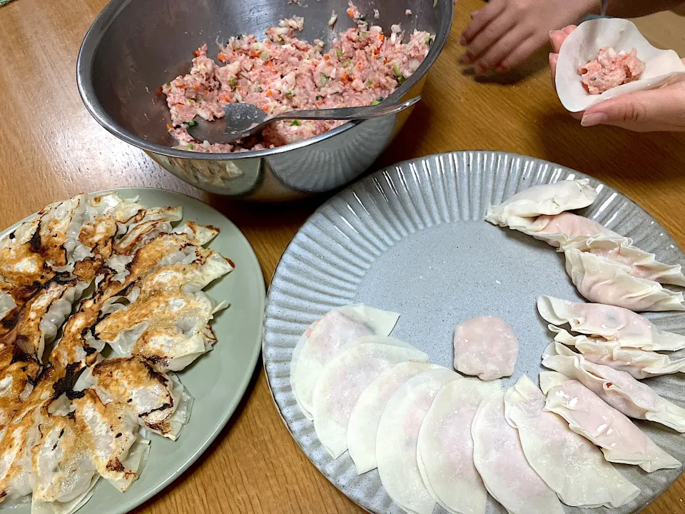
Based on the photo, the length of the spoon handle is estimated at 10 cm.
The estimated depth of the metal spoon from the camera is 50 cm.
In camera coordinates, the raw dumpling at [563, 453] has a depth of 36 cm.
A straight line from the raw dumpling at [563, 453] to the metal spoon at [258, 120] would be 34 cm long.
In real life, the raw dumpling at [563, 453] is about 9 cm long.
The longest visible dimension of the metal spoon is 19 cm.
